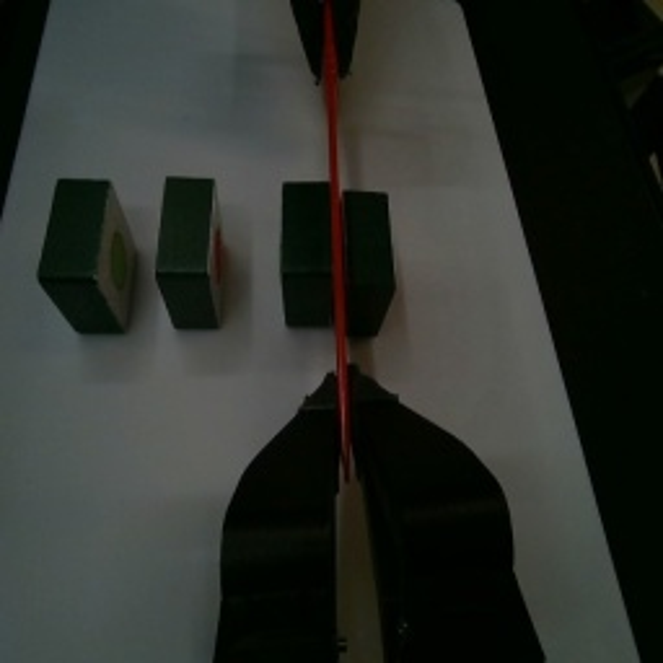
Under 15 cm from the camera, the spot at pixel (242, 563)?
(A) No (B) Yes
(B)
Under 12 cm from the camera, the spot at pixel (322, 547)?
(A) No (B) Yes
(B)
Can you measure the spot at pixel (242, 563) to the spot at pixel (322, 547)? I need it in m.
0.014 m
